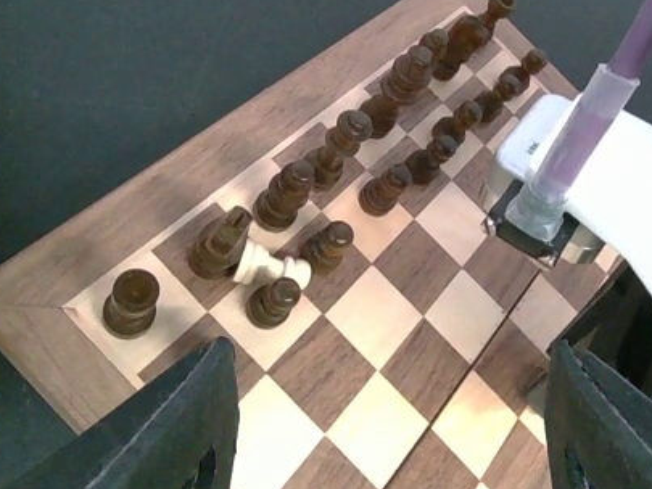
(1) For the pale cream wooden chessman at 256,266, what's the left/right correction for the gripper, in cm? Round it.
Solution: left: 5
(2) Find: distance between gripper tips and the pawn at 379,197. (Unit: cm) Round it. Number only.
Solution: 17
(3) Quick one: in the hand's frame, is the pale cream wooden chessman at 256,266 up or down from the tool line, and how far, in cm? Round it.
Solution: down: 6
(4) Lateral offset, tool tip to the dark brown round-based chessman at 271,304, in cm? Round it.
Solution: left: 4
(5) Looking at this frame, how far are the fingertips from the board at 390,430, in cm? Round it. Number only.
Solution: 15
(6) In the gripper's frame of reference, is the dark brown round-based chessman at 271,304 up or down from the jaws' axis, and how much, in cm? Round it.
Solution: down: 6
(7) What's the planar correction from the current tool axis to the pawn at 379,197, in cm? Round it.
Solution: left: 1; down: 5
